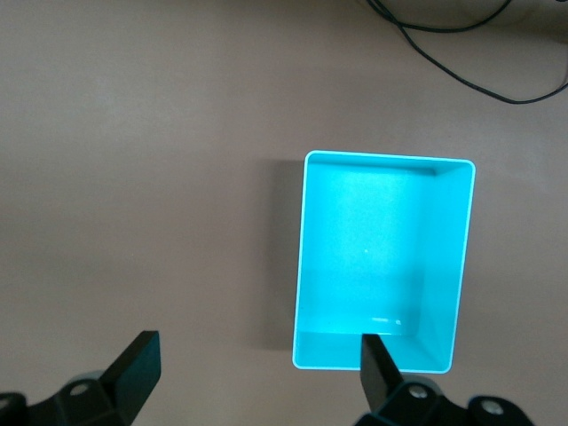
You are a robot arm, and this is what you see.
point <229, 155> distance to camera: 56.8 cm
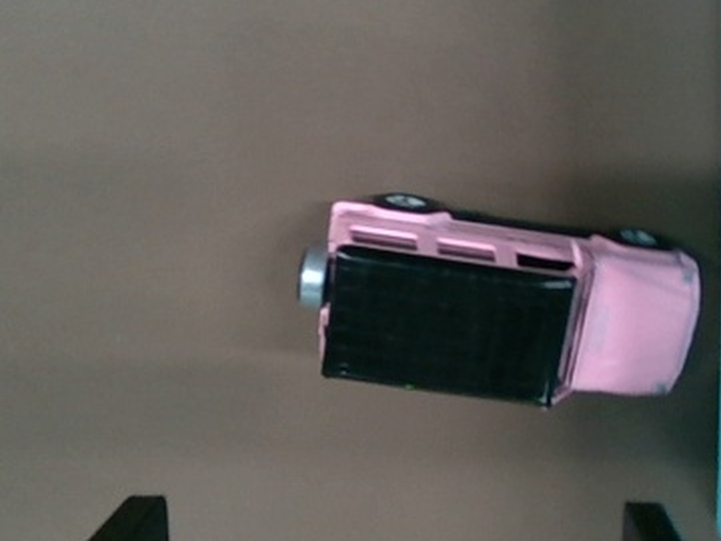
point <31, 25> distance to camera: 26.1 cm
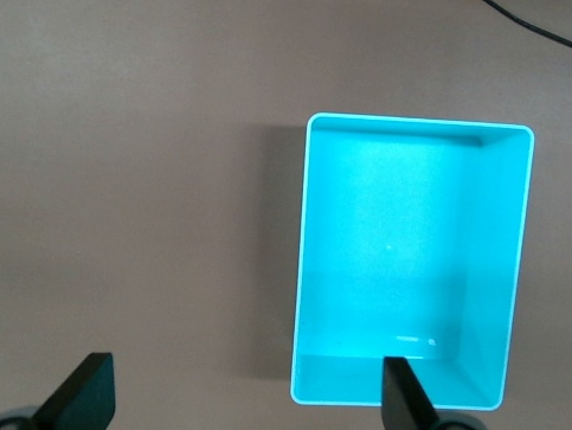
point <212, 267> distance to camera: 59.3 cm
